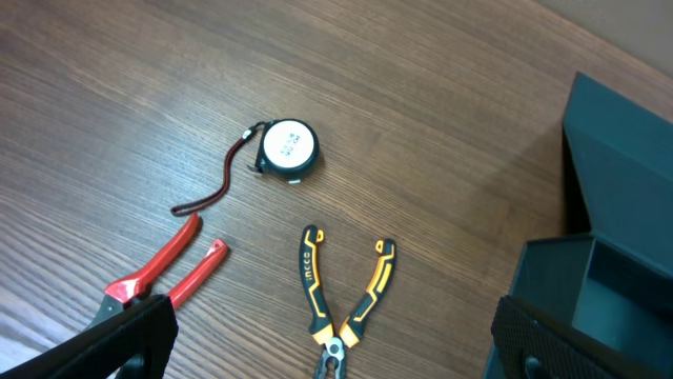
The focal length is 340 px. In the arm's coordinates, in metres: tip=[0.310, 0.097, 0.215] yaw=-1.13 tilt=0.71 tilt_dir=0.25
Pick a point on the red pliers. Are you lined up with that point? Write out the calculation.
Red pliers: at (127, 290)
Spot straight below the gripper: (296, 285)
Offset right in the image: about -0.139 m
Offset up in the image: about -0.004 m
Image right, in the arm's axes = (cos(yaw), sin(yaw)) = (cos(-1.13), sin(-1.13)) = (0.427, -0.904)
Image up, in the arm's axes = (-sin(yaw), cos(yaw)) = (0.904, 0.427)
Move = offset right * image right + offset up * image up = -0.139 * (0.427, -0.904) + (-0.004) * (0.904, 0.427) = (-0.063, 0.124) m
New position = tip + move = (0.310, 0.097) + (-0.063, 0.124) = (0.247, 0.221) m
Distance to move = sqrt((-0.063)^2 + 0.124^2) = 0.139 m
Lined up (within 0.02 m)? 0.139 >= 0.02, so no
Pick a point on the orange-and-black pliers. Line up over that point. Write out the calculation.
Orange-and-black pliers: at (351, 332)
Spot straight below the gripper: (296, 285)
Offset right in the image: about 0.048 m
Offset up in the image: about -0.038 m
Image right, in the arm's axes = (cos(yaw), sin(yaw)) = (cos(-1.13), sin(-1.13)) = (0.427, -0.904)
Image up, in the arm's axes = (-sin(yaw), cos(yaw)) = (0.904, 0.427)
Move = offset right * image right + offset up * image up = 0.048 * (0.427, -0.904) + (-0.038) * (0.904, 0.427) = (-0.014, -0.060) m
New position = tip + move = (0.310, 0.097) + (-0.014, -0.060) = (0.296, 0.037) m
Distance to move = sqrt((-0.014)^2 + (-0.060)^2) = 0.062 m
Lined up already (within 0.02 m)? 0.062 >= 0.02, so no
